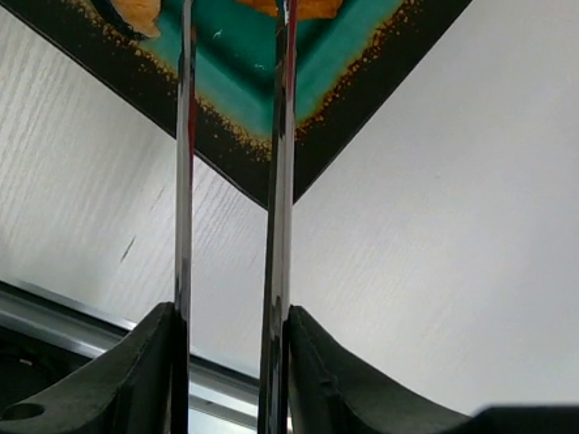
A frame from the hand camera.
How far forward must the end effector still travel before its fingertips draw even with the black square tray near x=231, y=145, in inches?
5.0 in

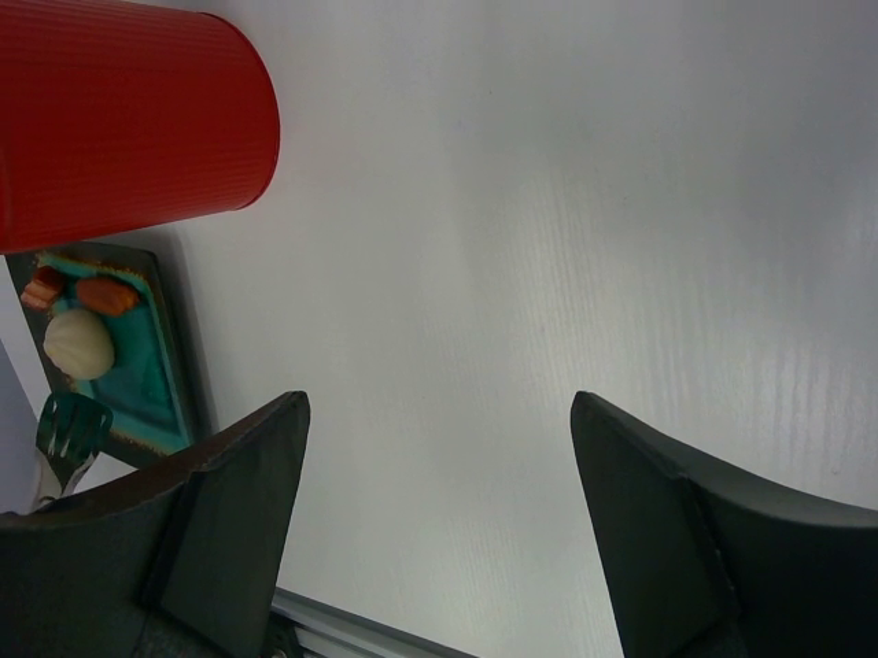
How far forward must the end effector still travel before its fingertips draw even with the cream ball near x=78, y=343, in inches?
7.3 in

